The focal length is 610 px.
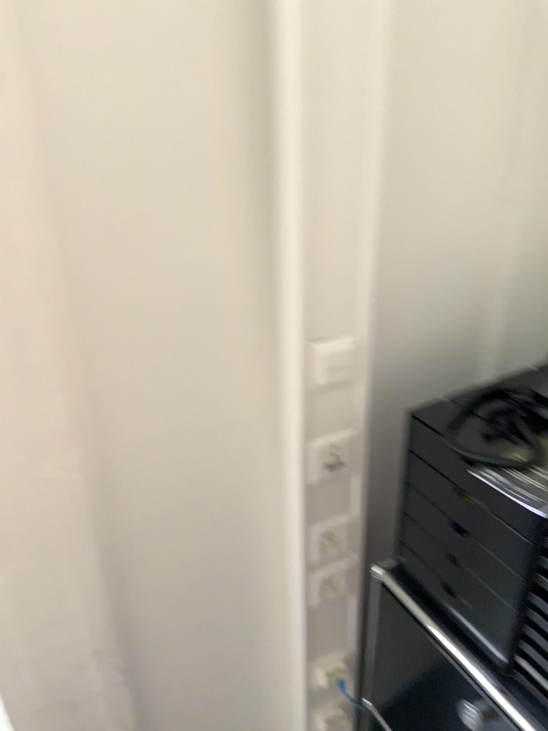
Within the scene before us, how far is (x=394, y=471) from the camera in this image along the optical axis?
116 centimetres

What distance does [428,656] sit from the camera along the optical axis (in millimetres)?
1130

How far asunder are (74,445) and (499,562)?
24.0 inches

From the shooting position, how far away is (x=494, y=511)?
0.83 metres

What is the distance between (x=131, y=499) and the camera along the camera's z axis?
3.15 feet

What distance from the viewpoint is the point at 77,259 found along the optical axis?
778 mm

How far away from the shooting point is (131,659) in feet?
3.64

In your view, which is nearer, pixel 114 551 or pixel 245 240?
pixel 245 240

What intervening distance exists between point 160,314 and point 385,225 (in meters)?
0.36

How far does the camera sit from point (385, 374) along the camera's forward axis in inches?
41.1

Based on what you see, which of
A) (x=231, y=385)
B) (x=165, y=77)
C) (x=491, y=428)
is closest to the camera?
(x=165, y=77)

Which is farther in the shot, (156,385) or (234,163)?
(156,385)

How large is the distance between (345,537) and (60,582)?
483mm

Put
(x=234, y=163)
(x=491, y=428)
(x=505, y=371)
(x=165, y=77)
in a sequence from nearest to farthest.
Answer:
1. (x=165, y=77)
2. (x=234, y=163)
3. (x=491, y=428)
4. (x=505, y=371)

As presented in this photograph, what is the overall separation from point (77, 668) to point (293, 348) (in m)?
0.65

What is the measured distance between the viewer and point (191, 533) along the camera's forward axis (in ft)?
3.42

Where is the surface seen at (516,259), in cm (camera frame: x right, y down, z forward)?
(42, -17, 107)

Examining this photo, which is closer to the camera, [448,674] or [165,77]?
[165,77]

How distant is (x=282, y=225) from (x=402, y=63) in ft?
0.88

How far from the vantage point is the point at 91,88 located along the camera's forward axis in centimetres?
71

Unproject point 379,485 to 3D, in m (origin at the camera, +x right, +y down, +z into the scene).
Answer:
(0.20, 0.24, 1.15)

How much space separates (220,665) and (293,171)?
94 cm

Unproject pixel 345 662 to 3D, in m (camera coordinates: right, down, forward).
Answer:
(0.14, 0.60, 1.21)
